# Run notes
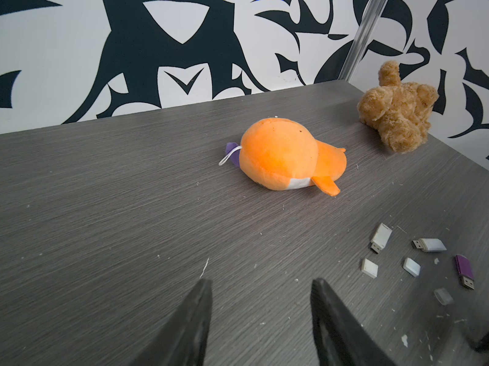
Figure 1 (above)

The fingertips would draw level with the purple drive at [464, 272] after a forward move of 14 cm.
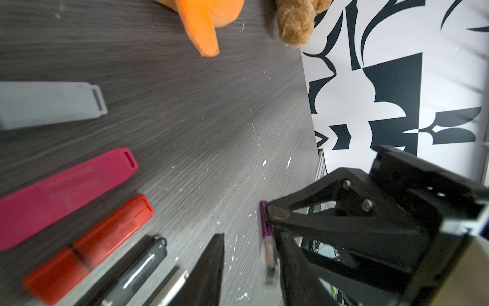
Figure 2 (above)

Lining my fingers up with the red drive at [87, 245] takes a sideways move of 8 cm left.
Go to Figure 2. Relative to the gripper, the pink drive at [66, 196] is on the left.
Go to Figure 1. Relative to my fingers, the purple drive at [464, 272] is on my right.
